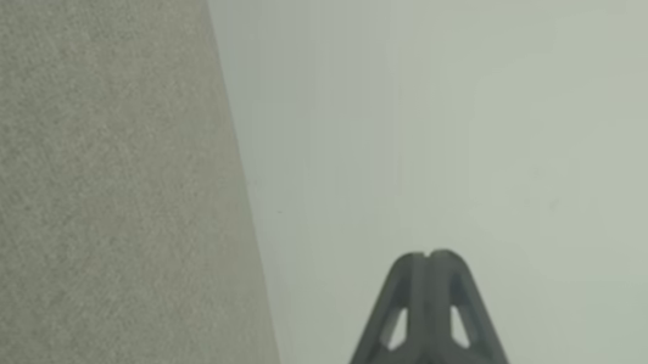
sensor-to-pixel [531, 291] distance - 637 millimetres
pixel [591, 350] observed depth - 645 millimetres
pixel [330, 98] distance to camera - 605 millimetres
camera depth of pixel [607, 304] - 618 millimetres
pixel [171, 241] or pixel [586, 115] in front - Pixel [171, 241]
